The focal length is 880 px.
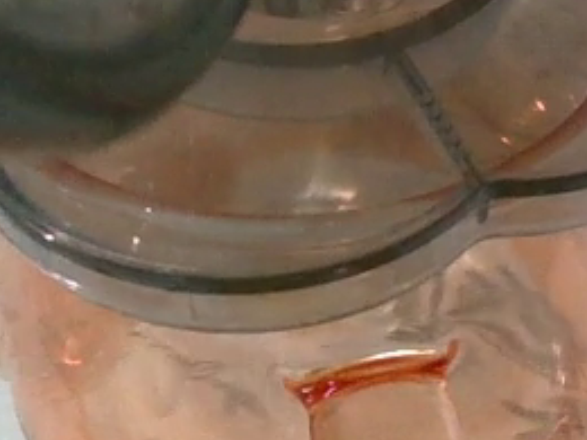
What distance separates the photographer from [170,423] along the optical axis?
15.5cm

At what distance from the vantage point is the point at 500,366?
6.21 inches

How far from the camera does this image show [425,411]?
0.267 feet

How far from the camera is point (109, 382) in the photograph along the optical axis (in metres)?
0.16

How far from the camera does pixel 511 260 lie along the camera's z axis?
0.551ft

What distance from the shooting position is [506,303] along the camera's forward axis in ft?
0.54

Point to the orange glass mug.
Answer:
(161,434)

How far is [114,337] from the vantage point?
0.16m

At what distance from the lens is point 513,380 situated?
156mm
